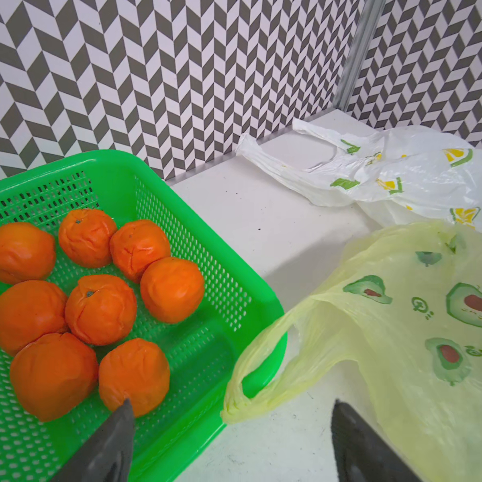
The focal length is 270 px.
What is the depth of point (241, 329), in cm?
30.7
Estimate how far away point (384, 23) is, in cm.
59.4
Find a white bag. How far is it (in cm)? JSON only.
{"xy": [412, 173], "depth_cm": 45.7}
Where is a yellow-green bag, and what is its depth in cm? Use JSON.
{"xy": [450, 315], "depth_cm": 27.9}
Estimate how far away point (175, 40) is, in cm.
39.5
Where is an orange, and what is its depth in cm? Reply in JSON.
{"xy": [133, 375], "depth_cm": 25.4}
